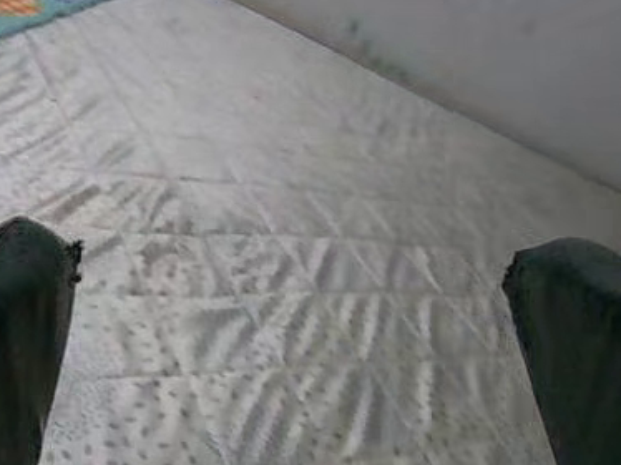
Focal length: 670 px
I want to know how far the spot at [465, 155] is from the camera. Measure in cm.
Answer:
128.9 cm
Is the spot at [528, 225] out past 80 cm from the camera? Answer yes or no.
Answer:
yes
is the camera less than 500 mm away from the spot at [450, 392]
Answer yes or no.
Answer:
no
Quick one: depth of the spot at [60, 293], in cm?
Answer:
8.9 cm
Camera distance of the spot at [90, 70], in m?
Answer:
0.925 m
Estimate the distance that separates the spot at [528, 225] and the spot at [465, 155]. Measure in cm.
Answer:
21.0 cm
